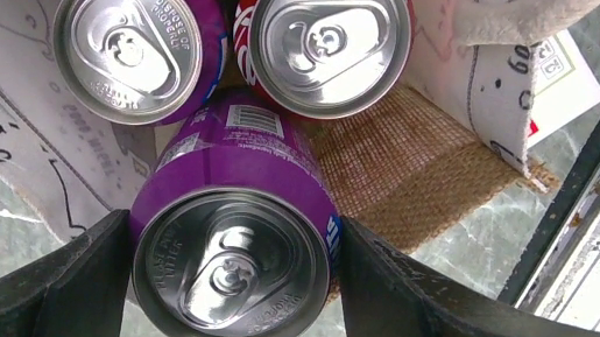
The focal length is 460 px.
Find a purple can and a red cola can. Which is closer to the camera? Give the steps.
Purple can: pixel (235, 224), depth ≈ 12.2 cm
Red cola can: pixel (324, 18), depth ≈ 15.0 cm
Compare the depths: 12.2 < 15.0
Closer: purple can
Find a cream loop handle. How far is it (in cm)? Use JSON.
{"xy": [528, 20], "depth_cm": 11.6}
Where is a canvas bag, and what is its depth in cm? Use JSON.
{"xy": [409, 166], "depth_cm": 15.6}
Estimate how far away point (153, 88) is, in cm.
16.4
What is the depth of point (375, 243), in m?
0.117
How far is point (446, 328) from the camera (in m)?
0.071
